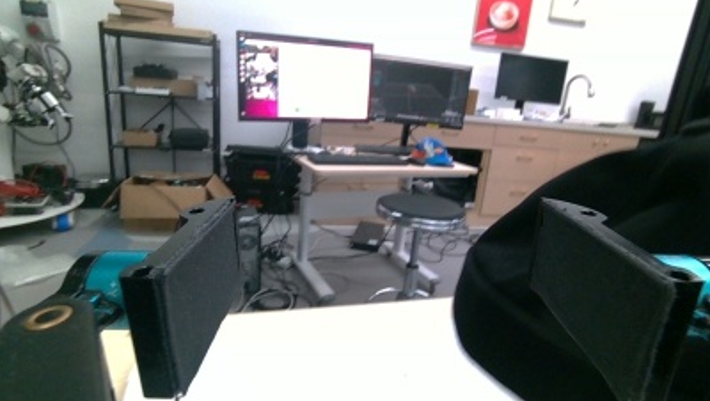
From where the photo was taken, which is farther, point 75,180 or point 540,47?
point 540,47

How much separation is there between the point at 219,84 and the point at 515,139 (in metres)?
2.298

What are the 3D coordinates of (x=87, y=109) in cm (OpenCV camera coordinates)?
(-198.8, -68.0, 280.8)

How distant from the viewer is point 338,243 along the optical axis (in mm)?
2528

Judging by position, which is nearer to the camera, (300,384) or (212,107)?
(300,384)

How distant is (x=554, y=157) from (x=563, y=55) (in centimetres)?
104.9

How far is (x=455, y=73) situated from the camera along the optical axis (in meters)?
2.007

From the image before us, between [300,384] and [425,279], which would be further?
[425,279]

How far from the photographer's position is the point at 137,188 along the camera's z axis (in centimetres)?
233.5

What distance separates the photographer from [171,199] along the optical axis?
236.4 cm

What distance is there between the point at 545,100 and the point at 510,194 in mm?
968

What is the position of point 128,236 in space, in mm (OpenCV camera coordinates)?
(-1370, 221, 2295)

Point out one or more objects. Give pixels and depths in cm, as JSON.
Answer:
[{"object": "black cap", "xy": [503, 288], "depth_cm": 16.9}]

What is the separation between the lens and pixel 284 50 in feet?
5.472

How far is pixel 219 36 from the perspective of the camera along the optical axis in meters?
2.883

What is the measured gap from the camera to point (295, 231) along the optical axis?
8.943ft

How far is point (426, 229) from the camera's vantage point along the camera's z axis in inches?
50.52

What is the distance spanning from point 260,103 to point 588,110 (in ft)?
10.786
